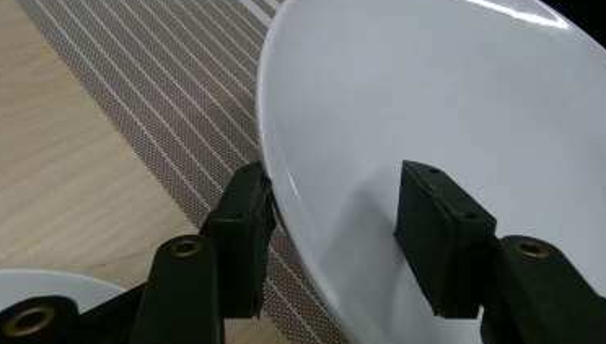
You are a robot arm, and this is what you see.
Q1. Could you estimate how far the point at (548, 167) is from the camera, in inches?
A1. 6 in.

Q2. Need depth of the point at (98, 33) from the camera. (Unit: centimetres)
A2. 25 cm.

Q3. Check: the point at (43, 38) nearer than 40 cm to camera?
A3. Yep.

